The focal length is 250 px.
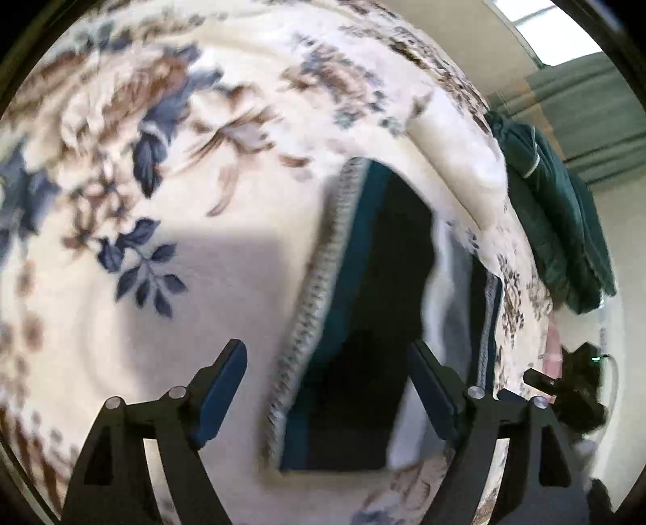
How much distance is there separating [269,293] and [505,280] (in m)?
0.548

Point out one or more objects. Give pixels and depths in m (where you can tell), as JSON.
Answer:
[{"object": "grey ribbed band", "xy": [311, 290]}, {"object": "floral blanket", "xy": [161, 201], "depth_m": 0.156}, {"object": "garment", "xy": [363, 323], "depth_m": 0.183}]

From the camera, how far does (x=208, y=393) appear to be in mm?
70

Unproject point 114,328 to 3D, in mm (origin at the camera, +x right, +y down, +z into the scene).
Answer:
(-146, 38, 123)

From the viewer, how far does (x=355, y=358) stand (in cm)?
17.7

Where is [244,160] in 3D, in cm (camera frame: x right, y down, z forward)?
(-7.1, -10.2, 19.8)

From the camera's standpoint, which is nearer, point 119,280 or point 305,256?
point 119,280

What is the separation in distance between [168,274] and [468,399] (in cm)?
18.7

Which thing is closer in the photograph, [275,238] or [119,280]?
[119,280]

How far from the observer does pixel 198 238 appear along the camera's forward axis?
16.9 cm

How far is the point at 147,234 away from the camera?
0.148 meters

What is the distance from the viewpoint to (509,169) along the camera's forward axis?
0.574m

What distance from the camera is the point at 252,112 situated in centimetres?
21.1

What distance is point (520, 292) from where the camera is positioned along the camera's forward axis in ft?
1.694

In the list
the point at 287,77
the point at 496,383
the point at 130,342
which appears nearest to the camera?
the point at 130,342

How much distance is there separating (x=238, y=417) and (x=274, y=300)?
0.098 metres

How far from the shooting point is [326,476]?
0.170 metres

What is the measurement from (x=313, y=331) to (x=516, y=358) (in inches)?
23.95
